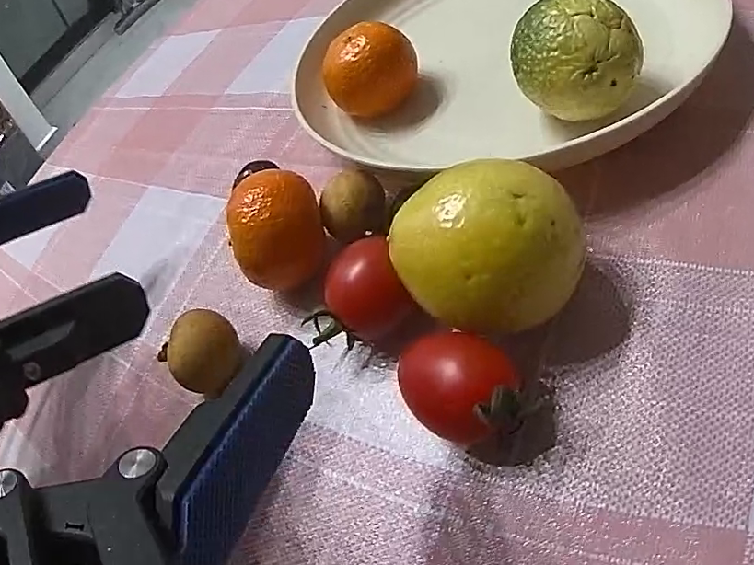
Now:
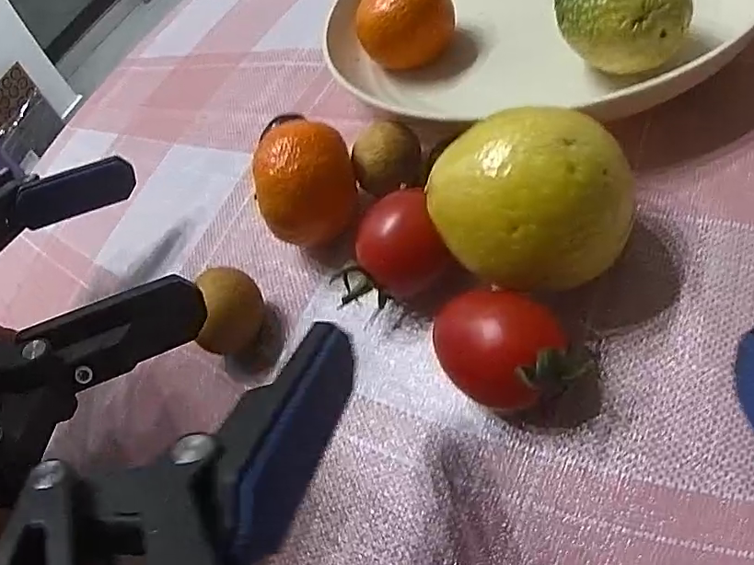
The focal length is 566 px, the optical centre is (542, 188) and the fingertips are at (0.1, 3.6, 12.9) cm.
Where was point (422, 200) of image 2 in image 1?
[385, 248]
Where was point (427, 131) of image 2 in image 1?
[391, 179]
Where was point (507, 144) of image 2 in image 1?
[461, 198]
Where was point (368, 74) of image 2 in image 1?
[335, 122]
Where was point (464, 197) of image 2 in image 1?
[422, 247]
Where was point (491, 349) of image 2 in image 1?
[450, 388]
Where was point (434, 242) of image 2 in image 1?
[396, 288]
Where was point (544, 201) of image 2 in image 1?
[495, 251]
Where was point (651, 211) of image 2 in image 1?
[602, 253]
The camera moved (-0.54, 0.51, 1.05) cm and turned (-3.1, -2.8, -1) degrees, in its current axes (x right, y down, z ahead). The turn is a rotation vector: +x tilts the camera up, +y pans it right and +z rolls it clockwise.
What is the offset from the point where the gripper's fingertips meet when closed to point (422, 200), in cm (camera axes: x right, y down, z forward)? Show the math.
Match in image 1: (385, 248)
Lens distortion: too large to triangulate
Depth by eye ≈ 16.1 cm
Right of the camera = (x - centre x) * depth / focal length = (422 - 542) * 16.1 / 566 = -3.4 cm
Down from the camera = (y - centre y) * depth / focal length = (200 - 188) * 16.1 / 566 = 0.3 cm
From the fingertips = (right, down, depth) - fingertips = (-3.4, 0.3, 16.1) - (0.1, 3.6, 12.9) = (-3.5, -3.3, 3.2) cm
Is that point where the fingertips would close? no
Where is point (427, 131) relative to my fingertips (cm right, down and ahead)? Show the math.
Match in image 1: (391, 179)
Lens distortion: too large to triangulate
Depth by eye ≈ 19.6 cm
Right of the camera = (x - centre x) * depth / focal length = (427 - 542) * 19.6 / 566 = -4.0 cm
Down from the camera = (y - centre y) * depth / focal length = (131 - 188) * 19.6 / 566 = -2.0 cm
From the fingertips = (right, down, depth) - fingertips = (-4.0, -2.0, 19.6) - (0.1, 3.6, 12.9) = (-4.1, -5.6, 6.7) cm
Is that point where the fingertips would close? no
